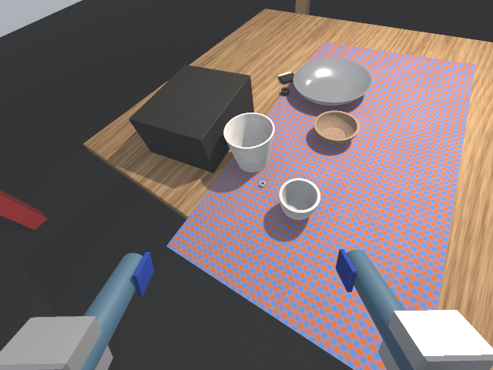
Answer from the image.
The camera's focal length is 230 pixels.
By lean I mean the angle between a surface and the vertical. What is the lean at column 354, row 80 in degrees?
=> 55
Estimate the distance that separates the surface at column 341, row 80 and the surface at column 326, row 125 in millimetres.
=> 165
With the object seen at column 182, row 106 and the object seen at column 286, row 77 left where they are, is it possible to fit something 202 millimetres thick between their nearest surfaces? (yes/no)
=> no
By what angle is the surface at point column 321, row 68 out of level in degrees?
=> 44
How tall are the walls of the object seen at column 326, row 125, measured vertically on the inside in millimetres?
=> 26
